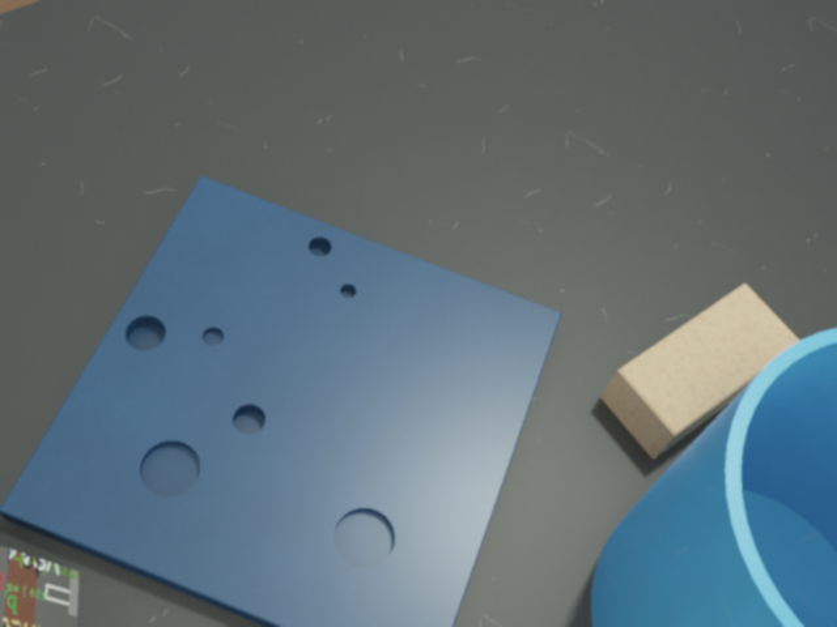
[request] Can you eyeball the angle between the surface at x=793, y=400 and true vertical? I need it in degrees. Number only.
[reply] 0
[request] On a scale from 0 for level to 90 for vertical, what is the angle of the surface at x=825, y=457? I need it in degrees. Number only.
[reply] 90
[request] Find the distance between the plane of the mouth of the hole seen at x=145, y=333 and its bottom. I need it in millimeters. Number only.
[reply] 8
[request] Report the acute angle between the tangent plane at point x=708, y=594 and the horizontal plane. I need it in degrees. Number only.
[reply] 90
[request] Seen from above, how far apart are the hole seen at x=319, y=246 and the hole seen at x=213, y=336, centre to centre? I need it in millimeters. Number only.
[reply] 60
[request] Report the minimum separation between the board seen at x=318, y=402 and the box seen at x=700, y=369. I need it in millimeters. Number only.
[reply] 27
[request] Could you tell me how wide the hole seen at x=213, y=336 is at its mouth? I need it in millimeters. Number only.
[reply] 8
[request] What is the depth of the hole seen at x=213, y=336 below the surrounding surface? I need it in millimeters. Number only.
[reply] 4
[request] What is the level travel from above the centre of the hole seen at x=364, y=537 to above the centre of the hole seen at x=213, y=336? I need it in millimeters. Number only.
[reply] 101
